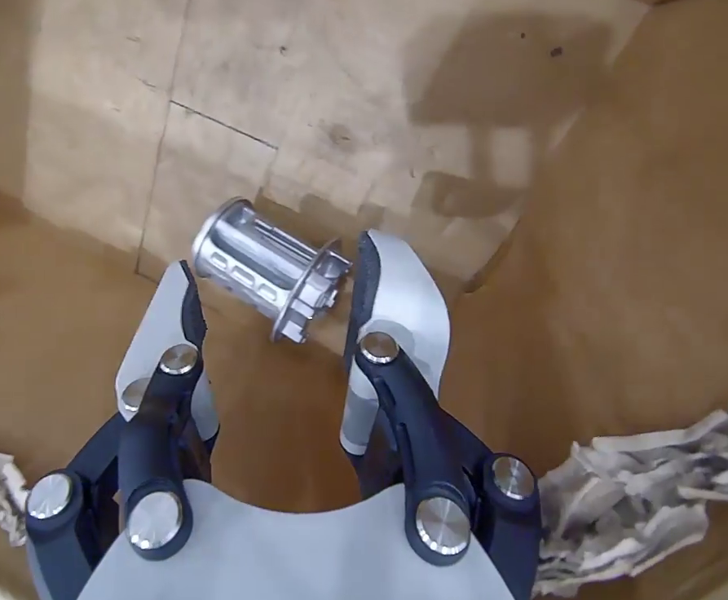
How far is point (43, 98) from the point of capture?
0.644 feet

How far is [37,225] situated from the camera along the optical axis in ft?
0.786

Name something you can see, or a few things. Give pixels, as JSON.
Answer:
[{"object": "ribbed metal cylinder", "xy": [260, 280]}]

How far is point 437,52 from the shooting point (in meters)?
0.167

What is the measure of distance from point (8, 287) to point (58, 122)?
4.01 inches

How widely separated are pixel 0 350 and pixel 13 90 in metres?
0.156

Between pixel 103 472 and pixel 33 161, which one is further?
pixel 33 161

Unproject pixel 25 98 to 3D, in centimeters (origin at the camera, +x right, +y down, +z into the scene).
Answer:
(-20.4, -12.0, 19.7)

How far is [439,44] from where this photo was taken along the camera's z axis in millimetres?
165

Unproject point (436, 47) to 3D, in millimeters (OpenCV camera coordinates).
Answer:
(32, -112, 166)

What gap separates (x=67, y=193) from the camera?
0.226 metres

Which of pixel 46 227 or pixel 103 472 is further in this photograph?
pixel 46 227

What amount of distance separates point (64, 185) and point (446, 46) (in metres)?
0.240

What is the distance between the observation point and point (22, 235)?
0.230m

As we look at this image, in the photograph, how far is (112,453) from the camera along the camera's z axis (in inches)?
3.08

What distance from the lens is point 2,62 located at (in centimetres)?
18.8

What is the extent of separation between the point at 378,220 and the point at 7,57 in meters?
0.237
